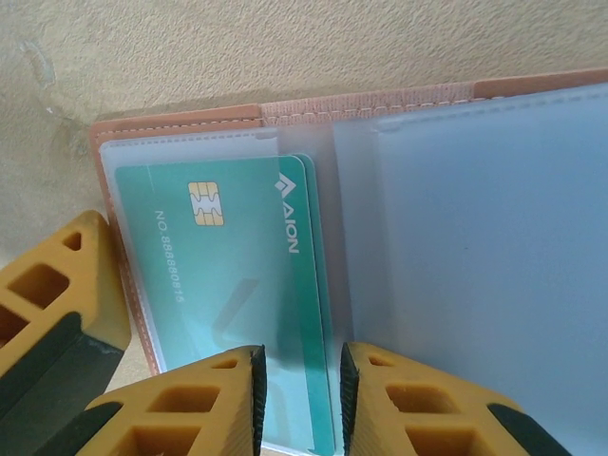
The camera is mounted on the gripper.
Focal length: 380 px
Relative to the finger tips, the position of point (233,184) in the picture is higher.
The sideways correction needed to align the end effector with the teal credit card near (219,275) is 2.3 centimetres to the left.
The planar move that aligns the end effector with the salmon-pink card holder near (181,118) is 3.2 centimetres to the left and 5.4 centimetres up.
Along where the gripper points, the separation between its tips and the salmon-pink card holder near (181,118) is 3.0 centimetres.
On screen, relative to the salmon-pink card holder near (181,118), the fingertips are lower.
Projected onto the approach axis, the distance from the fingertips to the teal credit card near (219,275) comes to 1.5 centimetres.
